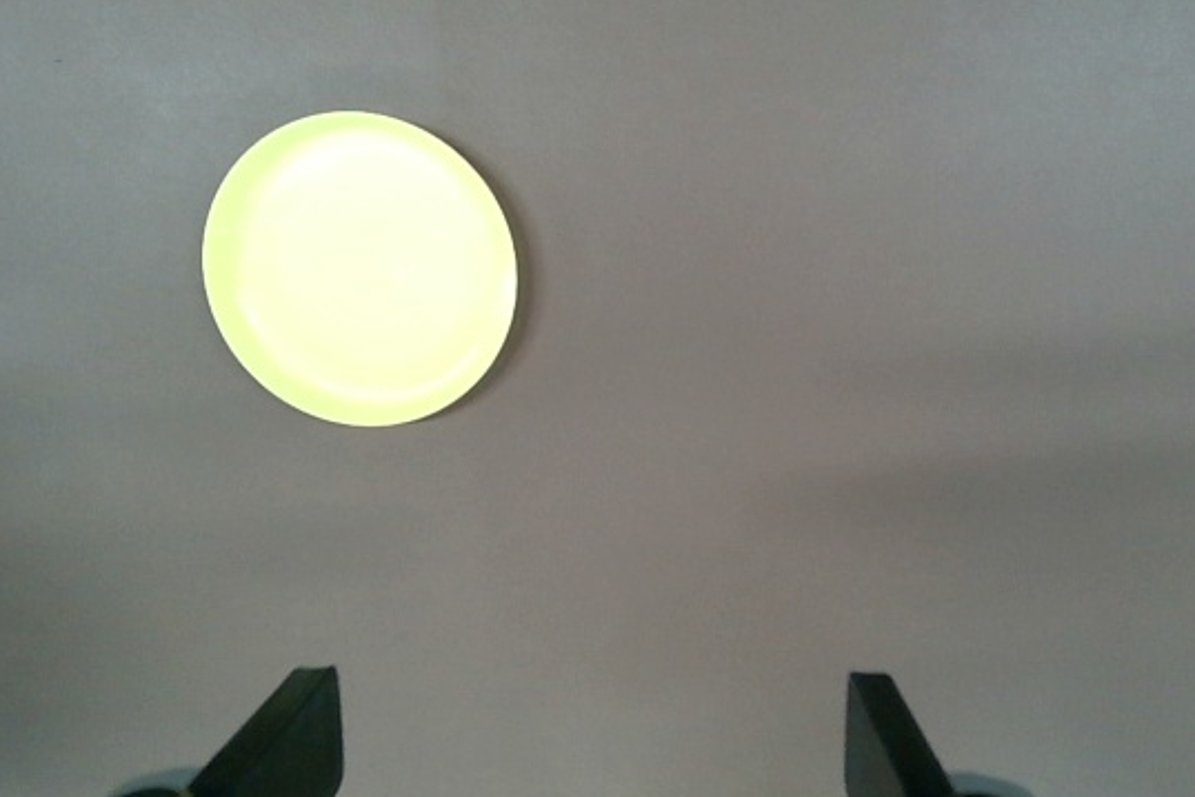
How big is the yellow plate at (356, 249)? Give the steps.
Actual span: about 18.8 cm
Edge pixels: (216, 197), (504, 341)
Apparent span = sqrt((504 - 216)^2 + (341 - 197)^2) = 322 px
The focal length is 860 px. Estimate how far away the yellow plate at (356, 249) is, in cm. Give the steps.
Distance = focal length * actual span / apparent span = 860 * 18.8 / 322 = 50.2 cm
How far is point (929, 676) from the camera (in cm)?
57.8
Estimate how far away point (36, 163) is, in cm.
50.9
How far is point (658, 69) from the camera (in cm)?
49.9
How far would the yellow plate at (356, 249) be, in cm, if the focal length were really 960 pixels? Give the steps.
Distance = focal length * actual span / apparent span = 960 * 18.8 / 322 = 56.0 cm
